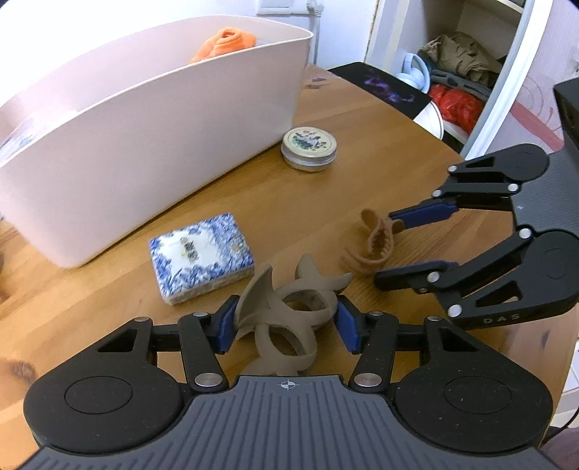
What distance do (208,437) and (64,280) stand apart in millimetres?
192

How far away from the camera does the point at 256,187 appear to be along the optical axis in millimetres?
219

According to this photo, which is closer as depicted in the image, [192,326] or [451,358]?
[451,358]

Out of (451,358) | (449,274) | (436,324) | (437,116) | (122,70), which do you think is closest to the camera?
(451,358)

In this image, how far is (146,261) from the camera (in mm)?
174

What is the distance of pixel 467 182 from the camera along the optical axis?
15.2cm

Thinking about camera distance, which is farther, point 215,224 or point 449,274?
point 215,224

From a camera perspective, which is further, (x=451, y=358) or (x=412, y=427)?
(x=451, y=358)

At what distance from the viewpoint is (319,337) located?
0.522 ft

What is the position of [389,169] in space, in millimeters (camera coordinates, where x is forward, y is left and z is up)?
(252, -101, 71)

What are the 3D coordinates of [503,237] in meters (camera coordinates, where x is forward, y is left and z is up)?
(0.226, -0.234, 0.004)

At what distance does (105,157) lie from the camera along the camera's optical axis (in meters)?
0.119

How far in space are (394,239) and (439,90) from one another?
766 millimetres

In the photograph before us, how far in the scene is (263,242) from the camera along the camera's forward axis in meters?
0.192

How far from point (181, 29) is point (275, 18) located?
26.0 centimetres

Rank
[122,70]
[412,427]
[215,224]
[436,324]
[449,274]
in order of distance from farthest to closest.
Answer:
[122,70] → [215,224] → [449,274] → [436,324] → [412,427]

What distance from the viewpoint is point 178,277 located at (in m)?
0.152

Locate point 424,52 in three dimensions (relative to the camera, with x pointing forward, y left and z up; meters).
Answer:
(0.627, -0.436, 0.602)

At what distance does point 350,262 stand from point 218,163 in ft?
0.409

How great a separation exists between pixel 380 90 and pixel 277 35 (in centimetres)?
37.1

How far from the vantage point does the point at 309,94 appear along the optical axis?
0.320 meters

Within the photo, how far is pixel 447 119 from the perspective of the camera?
2.148 feet

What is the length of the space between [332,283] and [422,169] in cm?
19.6
